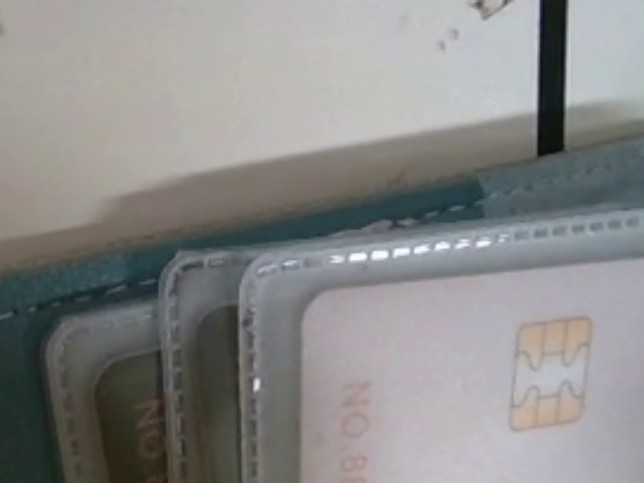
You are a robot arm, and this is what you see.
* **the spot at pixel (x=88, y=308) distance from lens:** 8 centimeters
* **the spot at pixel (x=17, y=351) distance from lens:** 8 centimeters
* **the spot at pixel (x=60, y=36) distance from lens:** 8 centimeters
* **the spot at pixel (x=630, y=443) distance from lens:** 10 centimeters
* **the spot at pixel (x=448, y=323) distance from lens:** 9 centimeters
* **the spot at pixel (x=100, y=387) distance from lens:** 8 centimeters
